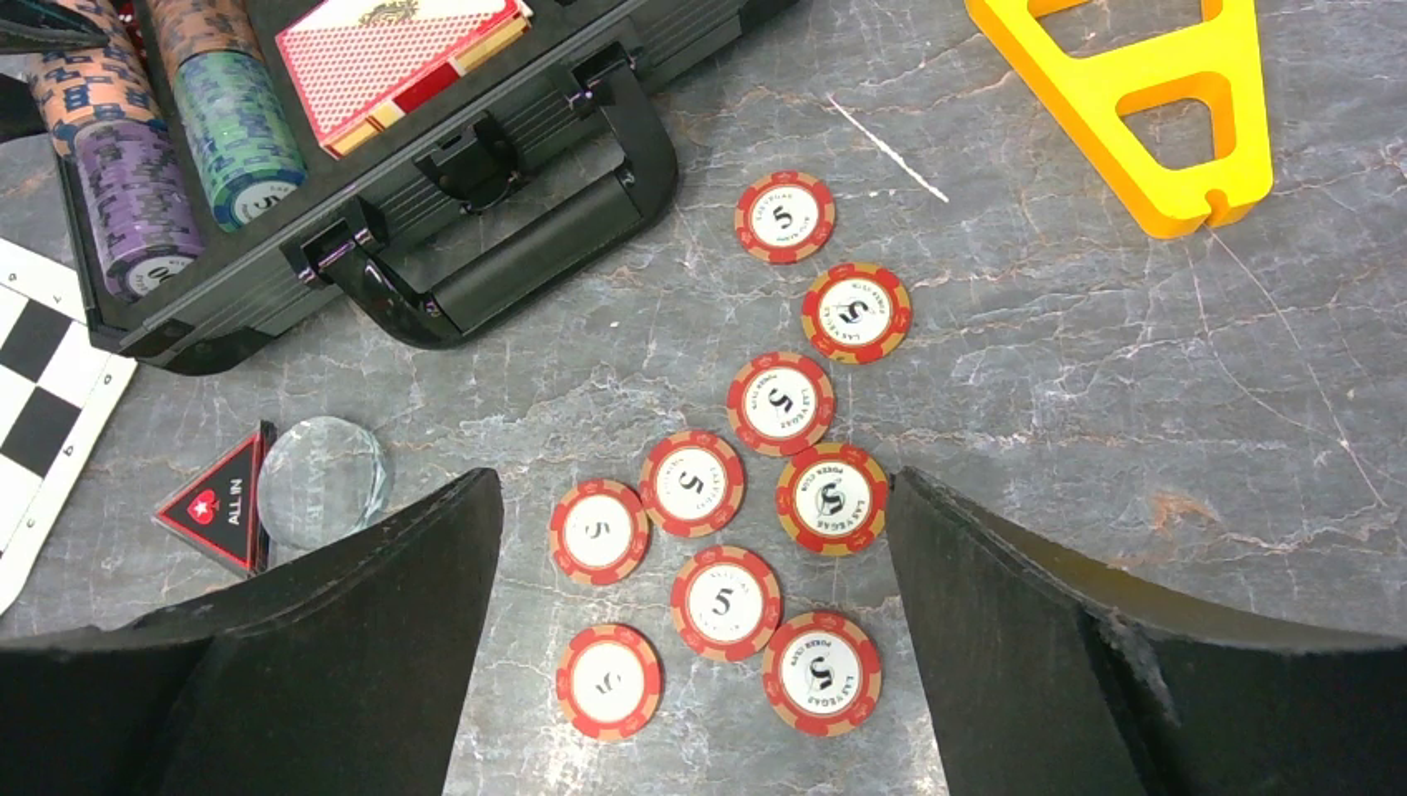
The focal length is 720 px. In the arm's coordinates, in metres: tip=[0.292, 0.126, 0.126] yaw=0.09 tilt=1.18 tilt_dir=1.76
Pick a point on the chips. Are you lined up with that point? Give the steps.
Chips: at (724, 597)
Spot straight below the gripper: (769, 533)
Error right in the image ≈ -0.017 m
Error up in the image ≈ -0.023 m
Image right, in the arm's axes = (cos(yaw), sin(yaw)) = (cos(0.09), sin(0.09)) = (0.996, 0.090)
Image up, in the arm's axes = (-sin(yaw), cos(yaw)) = (-0.090, 0.996)
Move = error right · image right + error up · image up = -0.017 · (0.996, 0.090) + (-0.023) · (-0.090, 0.996) = (-0.015, -0.024) m
New position = tip + move = (0.292, 0.126) + (-0.015, -0.024) = (0.277, 0.102) m
Length of the move = √((-0.015)² + (-0.024)²) = 0.028 m
Lined up (within 0.02 m)? 0.028 ≥ 0.02, so no
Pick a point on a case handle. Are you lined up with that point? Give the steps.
Case handle: at (533, 247)
Spot straight below the gripper: (769, 533)
Error right in the image ≈ -0.087 m
Error up in the image ≈ 0.111 m
Image right, in the arm's axes = (cos(yaw), sin(yaw)) = (cos(0.09), sin(0.09)) = (0.996, 0.090)
Image up, in the arm's axes = (-sin(yaw), cos(yaw)) = (-0.090, 0.996)
Move = error right · image right + error up · image up = -0.087 · (0.996, 0.090) + 0.111 · (-0.090, 0.996) = (-0.097, 0.103) m
New position = tip + move = (0.292, 0.126) + (-0.097, 0.103) = (0.195, 0.229) m
Length of the move = √((-0.097)² + 0.103²) = 0.141 m
Lined up (within 0.02 m)? 0.141 ≥ 0.02, so no
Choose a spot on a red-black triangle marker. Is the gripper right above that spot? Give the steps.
Red-black triangle marker: at (216, 498)
Spot straight below the gripper: (769, 533)
Error right in the image ≈ -0.241 m
Error up in the image ≈ 0.019 m
Image right, in the arm's axes = (cos(yaw), sin(yaw)) = (cos(0.09), sin(0.09)) = (0.996, 0.090)
Image up, in the arm's axes = (-sin(yaw), cos(yaw)) = (-0.090, 0.996)
Move = error right · image right + error up · image up = -0.241 · (0.996, 0.090) + 0.019 · (-0.090, 0.996) = (-0.242, -0.003) m
New position = tip + move = (0.292, 0.126) + (-0.242, -0.003) = (0.050, 0.123) m
Length of the move = √((-0.242)² + (-0.003)²) = 0.242 m
Lined up (within 0.02 m)? 0.242 ≥ 0.02, so no
